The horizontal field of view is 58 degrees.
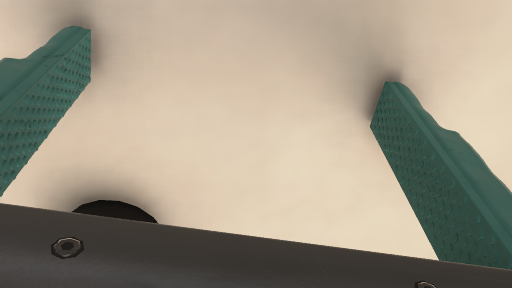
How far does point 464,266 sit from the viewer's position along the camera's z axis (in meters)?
0.085

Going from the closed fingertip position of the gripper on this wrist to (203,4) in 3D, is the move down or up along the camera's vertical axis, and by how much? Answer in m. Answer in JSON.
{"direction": "up", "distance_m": 0.031}

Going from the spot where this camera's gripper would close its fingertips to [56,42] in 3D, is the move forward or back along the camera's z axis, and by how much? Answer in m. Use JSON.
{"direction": "back", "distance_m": 0.034}

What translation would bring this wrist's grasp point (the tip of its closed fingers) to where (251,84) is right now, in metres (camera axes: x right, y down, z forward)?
(0.006, 0.001, 0.007)

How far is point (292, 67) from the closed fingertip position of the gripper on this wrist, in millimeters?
25

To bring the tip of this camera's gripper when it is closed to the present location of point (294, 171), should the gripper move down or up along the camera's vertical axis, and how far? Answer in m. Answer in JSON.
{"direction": "down", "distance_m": 0.042}

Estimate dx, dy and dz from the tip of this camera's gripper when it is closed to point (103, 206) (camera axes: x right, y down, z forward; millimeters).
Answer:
(-72, 61, 34)

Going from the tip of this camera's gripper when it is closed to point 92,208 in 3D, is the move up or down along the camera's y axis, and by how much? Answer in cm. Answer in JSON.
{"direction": "down", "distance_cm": 6.2}

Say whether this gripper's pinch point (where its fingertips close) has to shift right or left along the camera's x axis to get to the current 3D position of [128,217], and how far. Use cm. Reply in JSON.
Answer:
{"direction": "left", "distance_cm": 5.8}

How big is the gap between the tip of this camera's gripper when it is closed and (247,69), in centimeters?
0.7

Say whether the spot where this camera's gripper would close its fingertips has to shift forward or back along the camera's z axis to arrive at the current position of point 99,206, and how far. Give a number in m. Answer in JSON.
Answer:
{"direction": "forward", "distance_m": 0.034}

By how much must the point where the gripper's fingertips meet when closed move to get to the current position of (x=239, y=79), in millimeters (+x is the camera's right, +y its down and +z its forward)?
(0, -1, 6)

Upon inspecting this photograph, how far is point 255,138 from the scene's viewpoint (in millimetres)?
227

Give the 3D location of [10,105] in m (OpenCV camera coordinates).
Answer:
(-0.067, -0.011, 0.126)

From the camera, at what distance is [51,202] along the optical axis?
0.806ft

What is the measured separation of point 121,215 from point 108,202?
0.49 inches

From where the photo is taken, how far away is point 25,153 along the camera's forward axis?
0.466 ft

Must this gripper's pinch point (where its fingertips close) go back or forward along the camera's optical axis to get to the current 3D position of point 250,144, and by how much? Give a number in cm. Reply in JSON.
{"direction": "forward", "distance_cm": 2.2}

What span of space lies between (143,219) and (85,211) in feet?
0.097
